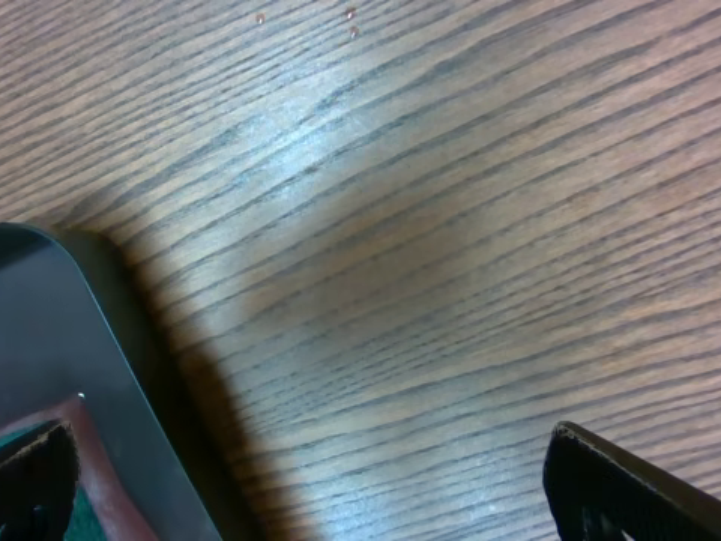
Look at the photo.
**In this picture, how far from the camera is the spot at column 128, row 236?**
7.3 in

**In this picture, how far from the camera is the spot at column 460, row 83?**
7.0 in

**In this picture, how far from the camera is the spot at column 490, row 108?**
7.1 in

**In this picture, how far from the camera is the spot at column 63, row 507?**
3.4 in

**In this picture, how far from the camera is the spot at column 524, row 311?**
7.7 in

